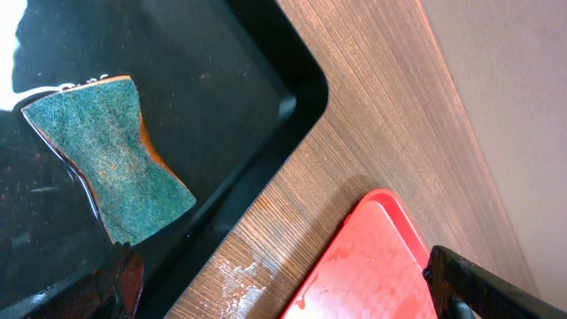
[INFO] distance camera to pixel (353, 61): 30.9 centimetres
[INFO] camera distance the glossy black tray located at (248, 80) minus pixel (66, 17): 6.7 centimetres
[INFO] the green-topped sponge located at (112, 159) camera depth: 15.4 centimetres
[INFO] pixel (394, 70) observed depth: 35.1 centimetres
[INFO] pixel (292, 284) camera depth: 26.5 centimetres
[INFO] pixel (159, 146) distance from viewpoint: 19.4 centimetres
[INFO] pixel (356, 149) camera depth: 31.3 centimetres
